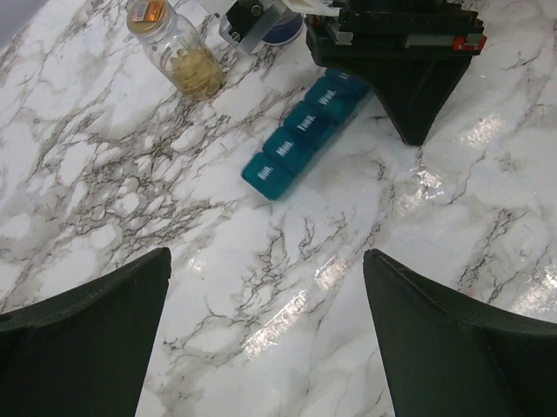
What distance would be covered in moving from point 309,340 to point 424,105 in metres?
0.202

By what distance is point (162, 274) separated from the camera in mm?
138

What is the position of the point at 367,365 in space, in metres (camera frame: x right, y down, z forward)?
(0.066, 0.116, 0.258)

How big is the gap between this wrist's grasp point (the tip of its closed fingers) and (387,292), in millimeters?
55

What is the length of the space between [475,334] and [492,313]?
0.064 feet

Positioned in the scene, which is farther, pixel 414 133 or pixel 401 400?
pixel 414 133

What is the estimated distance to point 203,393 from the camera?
0.945ft

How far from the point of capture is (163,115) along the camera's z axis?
0.366 metres

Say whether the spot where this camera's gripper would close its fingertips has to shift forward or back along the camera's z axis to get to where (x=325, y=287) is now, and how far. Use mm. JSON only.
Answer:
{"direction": "forward", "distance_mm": 131}

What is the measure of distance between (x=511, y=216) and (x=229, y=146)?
0.812ft

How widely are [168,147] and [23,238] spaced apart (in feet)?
0.664

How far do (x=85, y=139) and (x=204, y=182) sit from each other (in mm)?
171

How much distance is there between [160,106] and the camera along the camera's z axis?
14.60 inches

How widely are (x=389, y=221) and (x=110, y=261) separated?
0.273 meters

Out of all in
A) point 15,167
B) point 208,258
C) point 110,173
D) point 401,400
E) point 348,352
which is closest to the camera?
point 401,400

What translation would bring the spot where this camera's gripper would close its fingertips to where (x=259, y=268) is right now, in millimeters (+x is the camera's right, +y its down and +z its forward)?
(-12, 30, 150)

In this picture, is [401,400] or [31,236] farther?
[31,236]

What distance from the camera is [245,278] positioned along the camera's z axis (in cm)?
30.0

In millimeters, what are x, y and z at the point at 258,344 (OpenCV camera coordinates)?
(-19, 110, 284)

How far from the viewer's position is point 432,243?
264mm

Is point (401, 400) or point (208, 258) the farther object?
point (208, 258)

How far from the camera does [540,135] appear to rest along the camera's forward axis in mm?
260

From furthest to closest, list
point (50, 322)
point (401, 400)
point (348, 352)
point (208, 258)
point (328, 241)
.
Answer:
point (208, 258) → point (328, 241) → point (348, 352) → point (401, 400) → point (50, 322)

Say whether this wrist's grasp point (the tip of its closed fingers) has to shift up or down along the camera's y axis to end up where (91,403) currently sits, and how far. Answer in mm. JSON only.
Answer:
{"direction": "down", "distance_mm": 31}

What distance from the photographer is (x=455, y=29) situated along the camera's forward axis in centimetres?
19.3

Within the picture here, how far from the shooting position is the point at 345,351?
26.5 cm

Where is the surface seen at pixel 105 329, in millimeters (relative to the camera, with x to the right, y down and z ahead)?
(-49, 33, 94)
